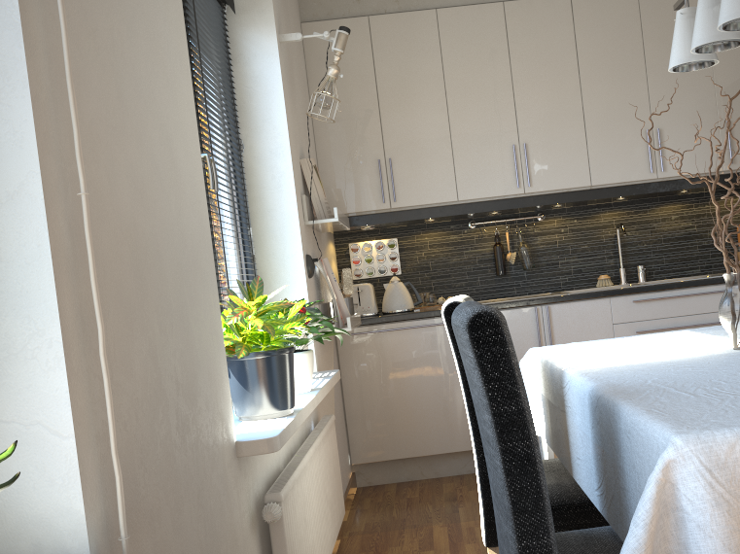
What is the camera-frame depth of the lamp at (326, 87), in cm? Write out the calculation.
Edge pixels: (327, 30), (327, 122)
Actual size parallel to the image plane ≈ 38.4 cm
Size in pixels = 122 − 30 = 92 px
Focal length ≈ 860 px
Depth = focal length × actual size / size in pixels = 860 × 38.4 / 92 = 359.0 cm
